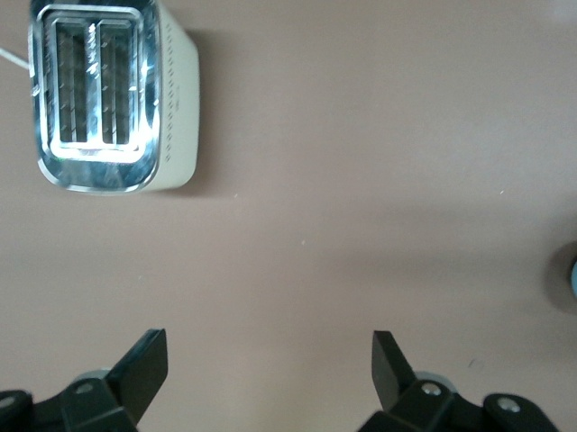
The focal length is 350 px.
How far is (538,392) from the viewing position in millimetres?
624

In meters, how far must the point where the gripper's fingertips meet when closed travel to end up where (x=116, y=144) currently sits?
0.362

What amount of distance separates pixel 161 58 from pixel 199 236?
295mm

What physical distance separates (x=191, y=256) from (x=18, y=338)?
361mm

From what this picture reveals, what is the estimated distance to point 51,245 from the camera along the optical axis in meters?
0.613

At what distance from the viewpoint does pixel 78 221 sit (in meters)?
0.607

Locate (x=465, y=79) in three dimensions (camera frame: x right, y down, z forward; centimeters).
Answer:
(28.3, -22.8, 56.2)

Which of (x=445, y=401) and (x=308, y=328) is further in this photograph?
(x=308, y=328)

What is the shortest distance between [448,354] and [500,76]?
479mm

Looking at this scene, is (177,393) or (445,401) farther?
(177,393)

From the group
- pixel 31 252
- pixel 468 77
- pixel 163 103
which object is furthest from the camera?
pixel 31 252

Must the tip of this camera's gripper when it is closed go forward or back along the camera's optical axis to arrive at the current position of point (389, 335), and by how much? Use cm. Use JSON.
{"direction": "back", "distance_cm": 1.9}

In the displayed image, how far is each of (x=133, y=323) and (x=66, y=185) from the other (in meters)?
0.305

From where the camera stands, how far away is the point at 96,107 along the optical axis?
0.427 metres

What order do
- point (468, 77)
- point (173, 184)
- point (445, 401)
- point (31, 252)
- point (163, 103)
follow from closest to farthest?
point (445, 401) < point (163, 103) < point (173, 184) < point (468, 77) < point (31, 252)

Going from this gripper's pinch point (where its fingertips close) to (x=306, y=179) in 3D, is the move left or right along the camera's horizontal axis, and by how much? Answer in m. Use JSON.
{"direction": "right", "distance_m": 0.037}

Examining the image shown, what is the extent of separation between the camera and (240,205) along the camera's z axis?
0.596 metres

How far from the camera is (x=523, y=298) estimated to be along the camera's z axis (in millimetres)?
603

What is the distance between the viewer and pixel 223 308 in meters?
0.619

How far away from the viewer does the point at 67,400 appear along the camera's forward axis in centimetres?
10.2

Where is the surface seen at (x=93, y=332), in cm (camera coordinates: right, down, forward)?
(-36.0, 20.5, 63.1)

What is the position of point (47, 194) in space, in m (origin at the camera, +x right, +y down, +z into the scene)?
(-0.424, -0.044, 0.602)

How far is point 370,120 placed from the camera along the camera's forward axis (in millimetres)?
573

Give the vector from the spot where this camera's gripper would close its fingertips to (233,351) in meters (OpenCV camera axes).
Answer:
(-0.093, 0.176, 0.464)

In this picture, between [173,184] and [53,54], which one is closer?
[53,54]

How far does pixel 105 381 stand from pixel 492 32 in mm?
680

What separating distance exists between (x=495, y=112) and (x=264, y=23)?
15.85 inches
